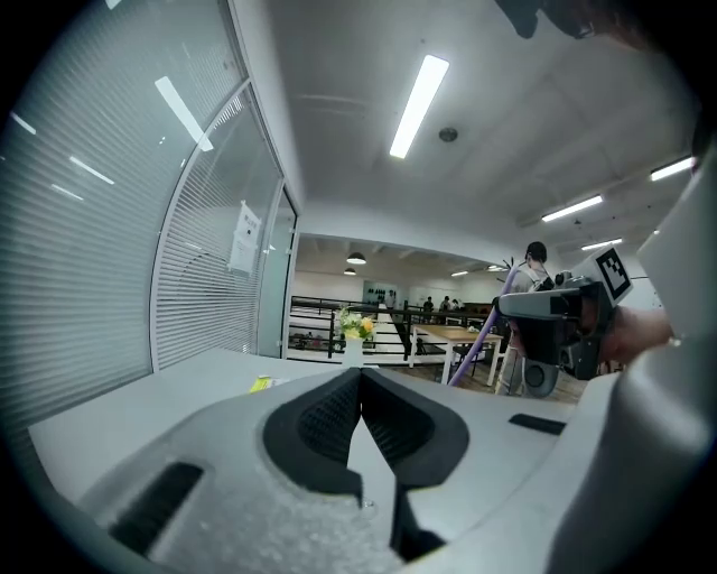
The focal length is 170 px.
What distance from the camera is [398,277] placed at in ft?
14.365

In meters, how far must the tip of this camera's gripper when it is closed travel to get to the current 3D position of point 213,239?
1.094

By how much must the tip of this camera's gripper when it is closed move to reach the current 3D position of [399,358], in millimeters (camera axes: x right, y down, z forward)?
(748, 1320, 2819)

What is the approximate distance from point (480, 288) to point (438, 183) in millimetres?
3528

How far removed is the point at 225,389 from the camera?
46.6 centimetres

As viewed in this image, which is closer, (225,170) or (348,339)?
(348,339)

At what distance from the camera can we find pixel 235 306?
42.37 inches

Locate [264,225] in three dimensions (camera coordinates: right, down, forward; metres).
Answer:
(-0.891, -0.556, 1.441)

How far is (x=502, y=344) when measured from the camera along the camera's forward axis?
259.6cm

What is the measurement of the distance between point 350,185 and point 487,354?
4364 millimetres

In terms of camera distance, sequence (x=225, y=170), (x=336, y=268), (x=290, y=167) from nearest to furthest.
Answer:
(x=225, y=170) < (x=290, y=167) < (x=336, y=268)

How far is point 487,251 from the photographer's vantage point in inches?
123.58

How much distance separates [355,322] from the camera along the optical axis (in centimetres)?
65.5

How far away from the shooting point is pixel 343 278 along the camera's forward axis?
4402mm

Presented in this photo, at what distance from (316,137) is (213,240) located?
8.045 ft

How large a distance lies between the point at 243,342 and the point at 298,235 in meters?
1.890

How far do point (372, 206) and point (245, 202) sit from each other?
2269 mm

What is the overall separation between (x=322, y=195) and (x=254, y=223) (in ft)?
6.237

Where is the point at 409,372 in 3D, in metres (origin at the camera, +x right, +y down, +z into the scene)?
(0.824, 1.437, 2.486)

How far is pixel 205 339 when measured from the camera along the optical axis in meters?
0.738

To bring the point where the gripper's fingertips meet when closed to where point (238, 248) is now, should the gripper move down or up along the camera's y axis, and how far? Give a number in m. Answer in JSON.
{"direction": "up", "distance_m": 0.307}

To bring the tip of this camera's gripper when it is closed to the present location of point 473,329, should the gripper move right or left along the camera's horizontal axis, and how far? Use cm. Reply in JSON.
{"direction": "right", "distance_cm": 169.8}

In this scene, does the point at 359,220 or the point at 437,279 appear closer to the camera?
the point at 359,220

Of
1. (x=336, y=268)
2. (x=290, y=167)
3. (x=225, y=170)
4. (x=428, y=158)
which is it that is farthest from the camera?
(x=336, y=268)

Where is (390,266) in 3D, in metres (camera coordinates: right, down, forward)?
(0.841, -0.475, 4.383)

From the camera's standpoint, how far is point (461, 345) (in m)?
2.742

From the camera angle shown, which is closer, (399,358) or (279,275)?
(279,275)
